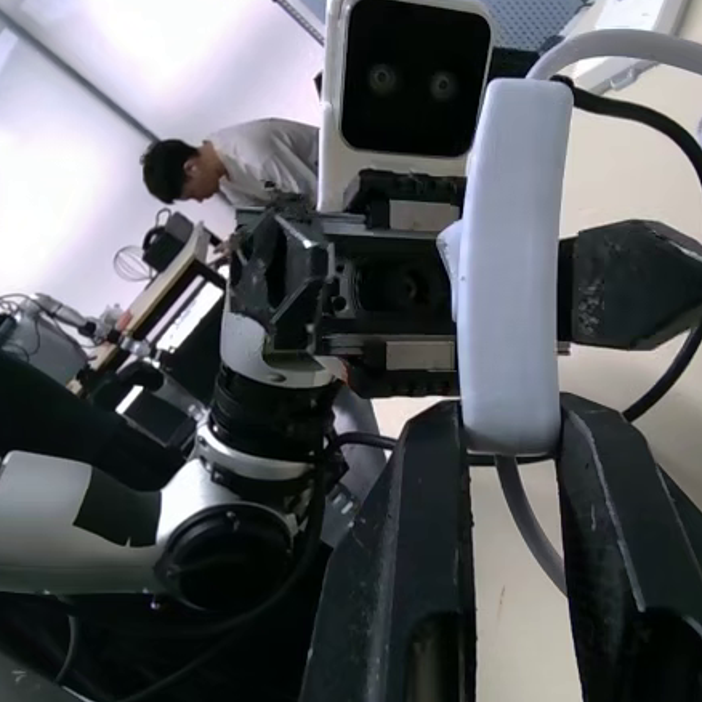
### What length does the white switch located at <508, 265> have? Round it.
5 cm.

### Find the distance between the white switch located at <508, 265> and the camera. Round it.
9 cm.

